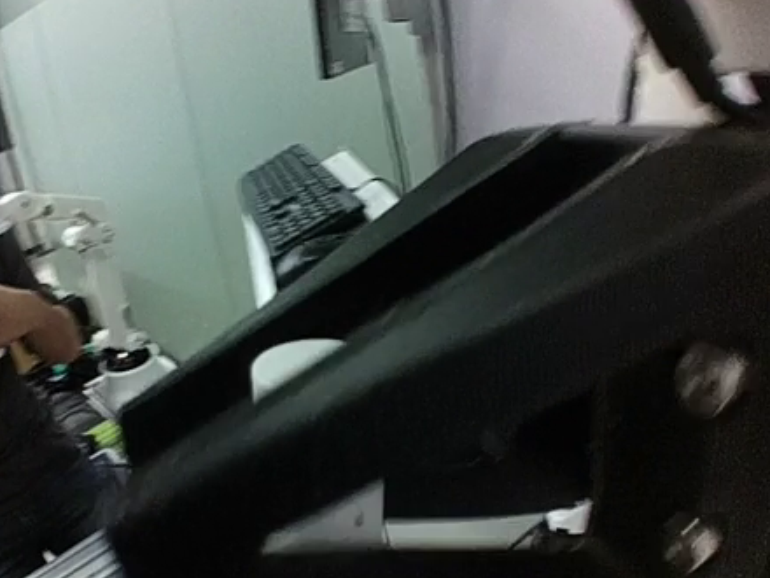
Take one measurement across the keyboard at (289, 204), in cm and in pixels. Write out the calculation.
Real size ≈ 13.0 cm
Endpoints: (255, 223), (337, 179)
Size in the image = √((337 - 255)² + (223 - 179)²) = 93 px
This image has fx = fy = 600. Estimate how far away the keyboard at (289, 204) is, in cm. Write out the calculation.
Distance = focal length × real size / size in the image = 600 × 13.0 / 93 = 83.9 cm
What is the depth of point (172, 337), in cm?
238.8
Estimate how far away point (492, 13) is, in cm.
58.9
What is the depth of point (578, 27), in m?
0.53
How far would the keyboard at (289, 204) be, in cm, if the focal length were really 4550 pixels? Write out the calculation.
Distance = focal length × real size / size in the image = 4550 × 13.0 / 93 = 636.0 cm
